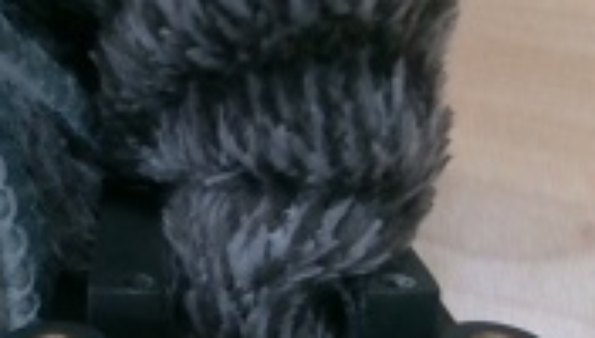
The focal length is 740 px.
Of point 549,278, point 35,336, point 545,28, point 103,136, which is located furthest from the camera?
point 545,28

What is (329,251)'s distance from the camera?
78 millimetres

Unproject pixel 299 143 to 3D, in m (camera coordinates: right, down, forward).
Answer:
(0.000, -0.003, 0.079)

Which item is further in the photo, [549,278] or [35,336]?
[549,278]

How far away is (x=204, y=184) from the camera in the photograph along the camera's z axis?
8.1cm

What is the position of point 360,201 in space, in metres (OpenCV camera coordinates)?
(0.006, 0.003, 0.081)

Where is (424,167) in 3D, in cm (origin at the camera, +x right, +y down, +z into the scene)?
(1.3, 0.0, 8.4)

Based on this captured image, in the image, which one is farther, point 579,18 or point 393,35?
point 579,18

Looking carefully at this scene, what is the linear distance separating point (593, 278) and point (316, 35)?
10.2 centimetres

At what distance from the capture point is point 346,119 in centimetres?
7.9

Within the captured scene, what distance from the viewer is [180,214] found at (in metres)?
0.082

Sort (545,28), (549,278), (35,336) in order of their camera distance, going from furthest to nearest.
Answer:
1. (545,28)
2. (549,278)
3. (35,336)

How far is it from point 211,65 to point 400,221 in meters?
0.027

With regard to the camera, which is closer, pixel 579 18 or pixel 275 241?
pixel 275 241

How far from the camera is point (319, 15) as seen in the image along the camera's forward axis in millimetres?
76

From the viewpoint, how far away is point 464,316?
15.5 centimetres

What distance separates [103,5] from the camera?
8.3 centimetres

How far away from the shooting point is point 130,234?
81 mm

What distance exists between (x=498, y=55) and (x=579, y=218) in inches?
1.64

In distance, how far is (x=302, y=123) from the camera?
7.9 cm

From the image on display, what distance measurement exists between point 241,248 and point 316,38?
23 millimetres

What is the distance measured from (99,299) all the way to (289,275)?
0.064 feet
